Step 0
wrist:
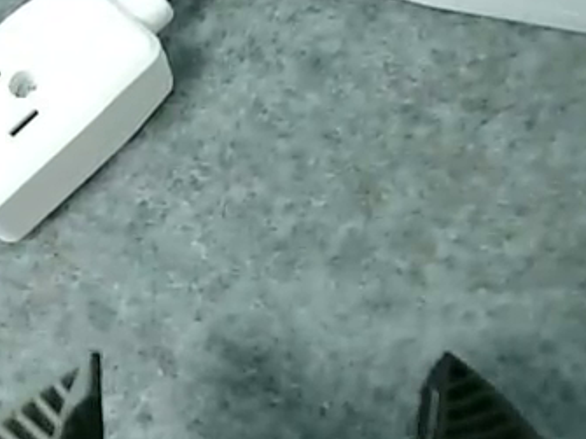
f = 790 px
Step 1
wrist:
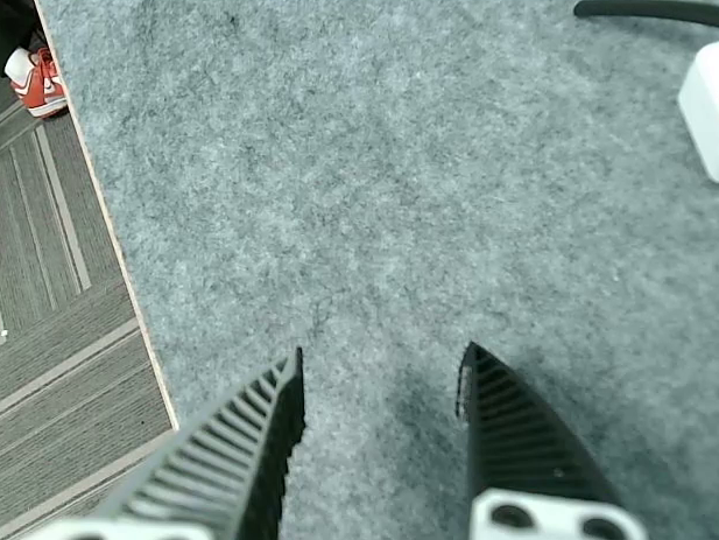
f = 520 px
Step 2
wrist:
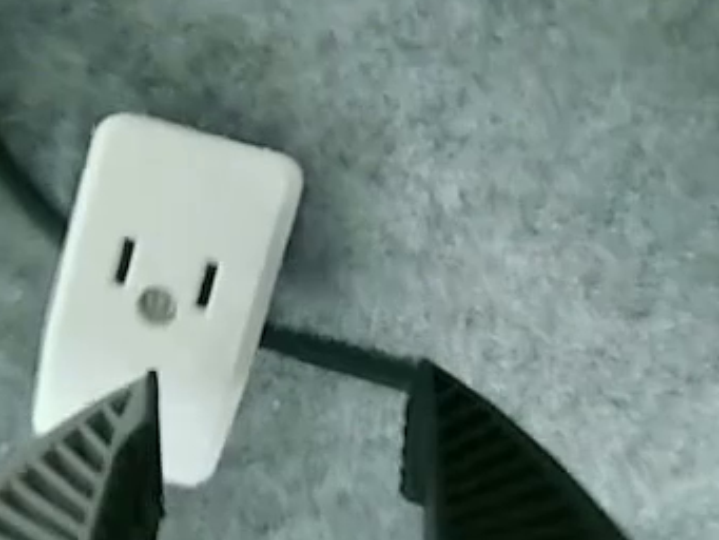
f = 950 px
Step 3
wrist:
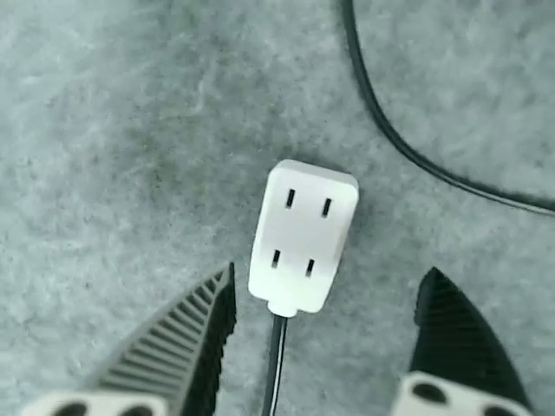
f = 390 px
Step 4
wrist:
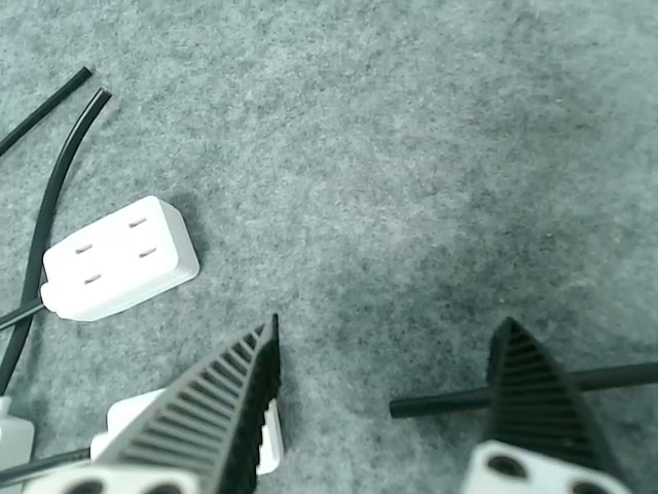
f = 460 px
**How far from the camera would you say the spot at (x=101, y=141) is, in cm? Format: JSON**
{"estimate_cm": 20}

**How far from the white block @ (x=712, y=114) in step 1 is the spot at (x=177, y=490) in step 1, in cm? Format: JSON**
{"estimate_cm": 14}

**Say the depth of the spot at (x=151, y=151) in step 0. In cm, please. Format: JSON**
{"estimate_cm": 16}

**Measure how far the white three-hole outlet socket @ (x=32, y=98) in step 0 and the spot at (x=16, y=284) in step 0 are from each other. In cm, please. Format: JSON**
{"estimate_cm": 4}

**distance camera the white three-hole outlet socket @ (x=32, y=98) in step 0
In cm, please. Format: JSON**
{"estimate_cm": 14}

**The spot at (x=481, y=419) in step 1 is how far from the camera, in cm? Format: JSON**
{"estimate_cm": 10}

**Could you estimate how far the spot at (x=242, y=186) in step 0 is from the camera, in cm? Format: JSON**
{"estimate_cm": 16}

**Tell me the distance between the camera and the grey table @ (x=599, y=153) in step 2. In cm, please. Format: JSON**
{"estimate_cm": 15}

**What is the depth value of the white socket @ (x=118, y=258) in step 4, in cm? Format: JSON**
{"estimate_cm": 16}

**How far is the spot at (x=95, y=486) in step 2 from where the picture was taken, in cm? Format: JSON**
{"estimate_cm": 10}

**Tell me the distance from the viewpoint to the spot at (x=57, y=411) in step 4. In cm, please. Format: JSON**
{"estimate_cm": 17}

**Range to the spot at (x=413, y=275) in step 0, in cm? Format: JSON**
{"estimate_cm": 15}

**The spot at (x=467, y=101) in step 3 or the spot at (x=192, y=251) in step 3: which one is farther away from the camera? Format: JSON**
{"estimate": "spot at (x=192, y=251) in step 3"}

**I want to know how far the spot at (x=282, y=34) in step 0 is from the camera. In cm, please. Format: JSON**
{"estimate_cm": 16}

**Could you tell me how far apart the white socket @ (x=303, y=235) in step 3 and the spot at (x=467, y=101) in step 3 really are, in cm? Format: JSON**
{"estimate_cm": 7}

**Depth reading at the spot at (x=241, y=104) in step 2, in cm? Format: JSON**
{"estimate_cm": 15}

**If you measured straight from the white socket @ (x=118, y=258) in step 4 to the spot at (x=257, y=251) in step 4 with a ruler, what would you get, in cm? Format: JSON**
{"estimate_cm": 5}

